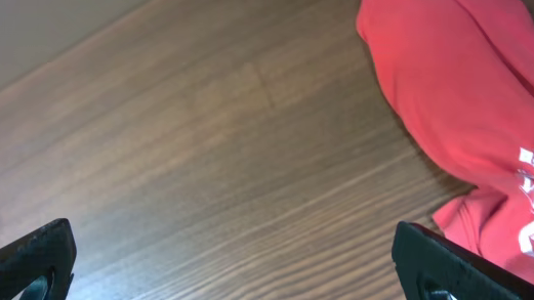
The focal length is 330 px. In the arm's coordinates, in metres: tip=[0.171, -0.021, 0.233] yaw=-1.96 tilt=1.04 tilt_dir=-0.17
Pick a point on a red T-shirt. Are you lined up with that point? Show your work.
Red T-shirt: at (475, 74)
Going straight down, the gripper lands at: (334, 298)
Offset right in the picture ≈ 0.166 m
Offset up in the picture ≈ 0.193 m
Picture right, in the arm's axes = (cos(yaw), sin(yaw)) = (cos(-1.96), sin(-1.96)) = (-0.379, -0.925)
Picture up, in the arm's axes = (-sin(yaw), cos(yaw)) = (0.925, -0.379)
Move = offset right · picture right + offset up · picture up = 0.166 · (-0.379, -0.925) + 0.193 · (0.925, -0.379) = (0.116, -0.227) m
Target = tip + move = (0.171, -0.021) + (0.116, -0.227) = (0.287, -0.248) m
Distance to move = √(0.116² + (-0.227)²) = 0.255 m
Lined up (within 0.02 m)? 0.255 ≥ 0.02, so no
